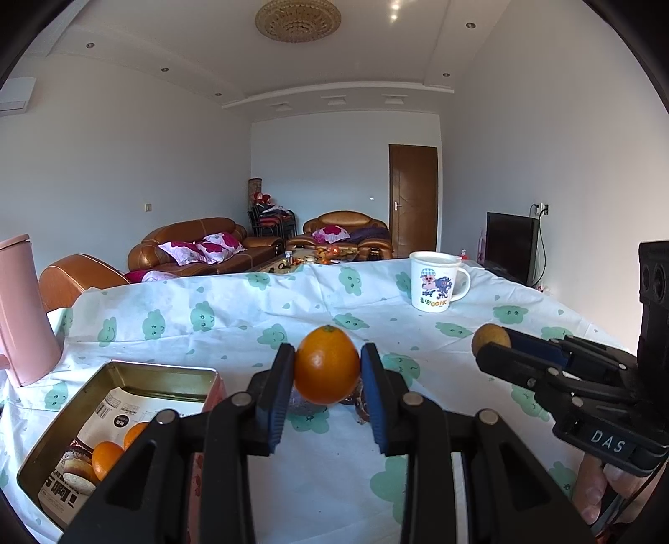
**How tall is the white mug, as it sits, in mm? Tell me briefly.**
It's 88mm tall.

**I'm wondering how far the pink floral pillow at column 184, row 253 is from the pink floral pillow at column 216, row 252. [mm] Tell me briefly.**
The distance is about 477mm.

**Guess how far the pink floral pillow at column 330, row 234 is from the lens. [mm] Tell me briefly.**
Maybe 3645mm.

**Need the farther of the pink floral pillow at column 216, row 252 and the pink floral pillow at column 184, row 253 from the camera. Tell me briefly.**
the pink floral pillow at column 216, row 252

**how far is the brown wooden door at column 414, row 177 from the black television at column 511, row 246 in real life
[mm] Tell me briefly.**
That's roughly 3010mm.

